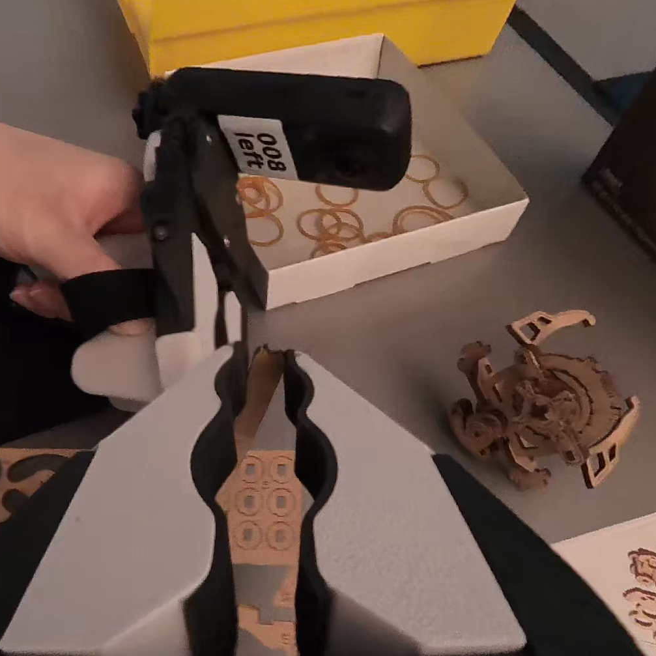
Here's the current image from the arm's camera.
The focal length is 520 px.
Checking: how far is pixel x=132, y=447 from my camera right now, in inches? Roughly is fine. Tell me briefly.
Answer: Pixel x=132, y=447 sits 4 inches from the camera.
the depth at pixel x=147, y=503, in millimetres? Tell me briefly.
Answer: The camera is separated from pixel x=147, y=503 by 79 millimetres.
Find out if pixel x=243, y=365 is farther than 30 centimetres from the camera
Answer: No.
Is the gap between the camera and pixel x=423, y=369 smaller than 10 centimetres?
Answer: No.
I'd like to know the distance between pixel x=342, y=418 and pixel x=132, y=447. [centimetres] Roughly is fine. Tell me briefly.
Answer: The segment joining pixel x=342, y=418 and pixel x=132, y=447 has a length of 4 centimetres.
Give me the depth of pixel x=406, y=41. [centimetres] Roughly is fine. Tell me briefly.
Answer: From the viewpoint of this photo, pixel x=406, y=41 is 44 centimetres away.
